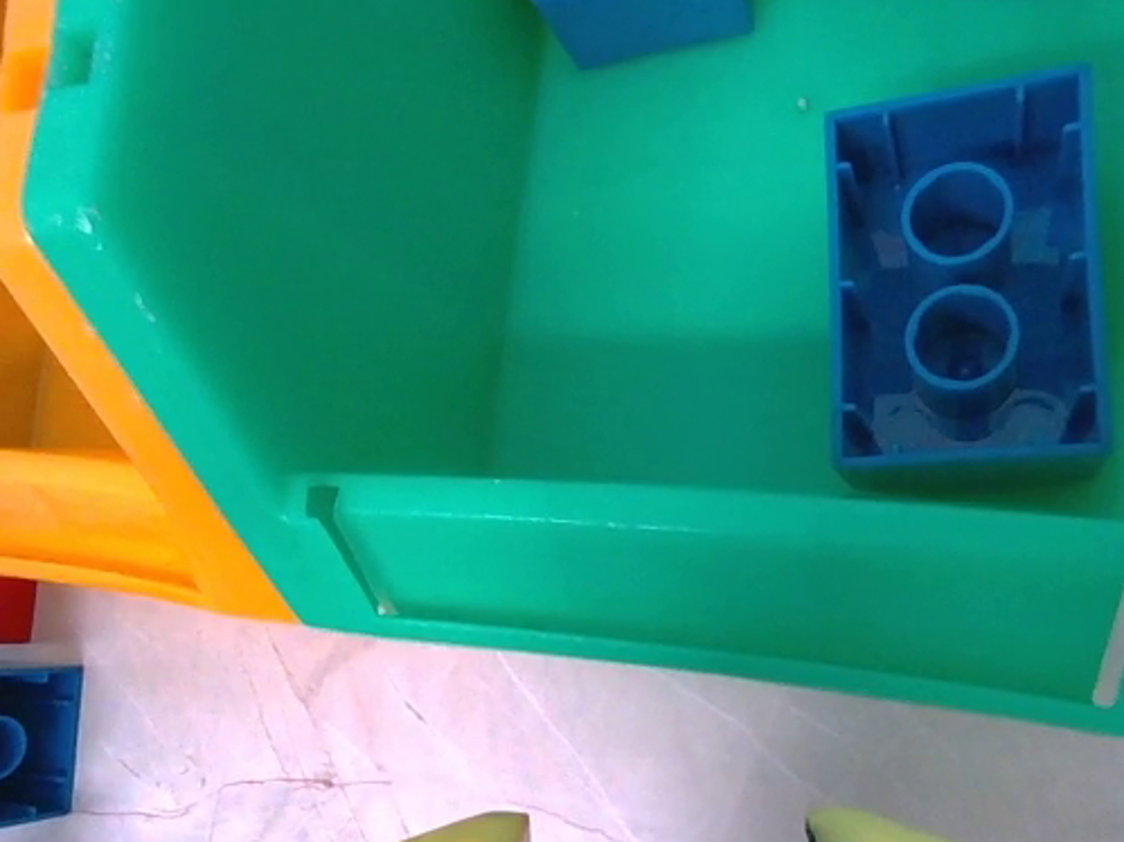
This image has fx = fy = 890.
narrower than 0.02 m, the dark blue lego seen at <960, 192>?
no
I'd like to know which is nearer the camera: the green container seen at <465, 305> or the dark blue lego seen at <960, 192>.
The dark blue lego is nearer.
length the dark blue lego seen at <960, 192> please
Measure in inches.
About 1.9 in, I think.
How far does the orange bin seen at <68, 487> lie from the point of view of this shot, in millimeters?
Maybe 130 mm.
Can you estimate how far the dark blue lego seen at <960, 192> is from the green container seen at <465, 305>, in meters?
About 0.076 m.
